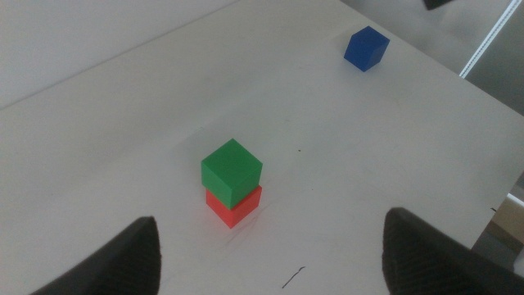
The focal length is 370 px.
required lateral move for the green cube:
Left
forward gripper travel left to the green cube:
10.7 inches
